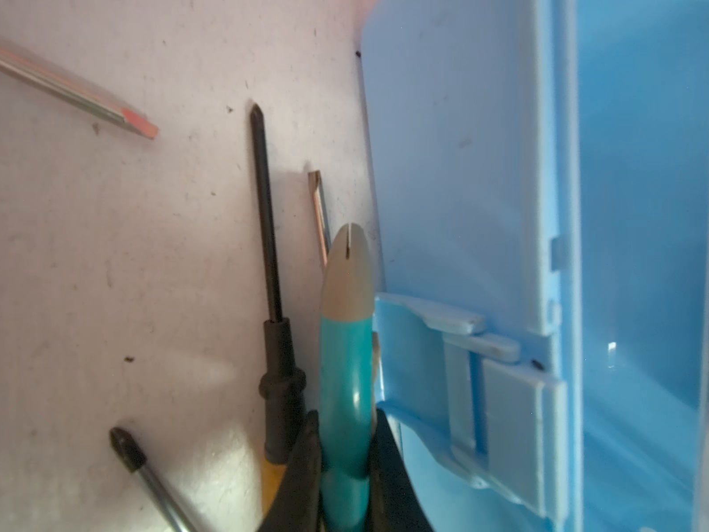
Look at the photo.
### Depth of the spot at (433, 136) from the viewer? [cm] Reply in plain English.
The depth of the spot at (433, 136) is 8.7 cm.

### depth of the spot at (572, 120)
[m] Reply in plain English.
The camera is separated from the spot at (572, 120) by 0.060 m.

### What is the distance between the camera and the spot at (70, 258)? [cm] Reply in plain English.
From the viewpoint of this photo, the spot at (70, 258) is 7.5 cm away.

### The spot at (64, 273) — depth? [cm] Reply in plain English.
Relative to the camera, the spot at (64, 273) sits at a depth of 7.4 cm.

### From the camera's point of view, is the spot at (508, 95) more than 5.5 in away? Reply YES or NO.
NO

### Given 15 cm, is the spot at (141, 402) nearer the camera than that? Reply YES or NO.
YES

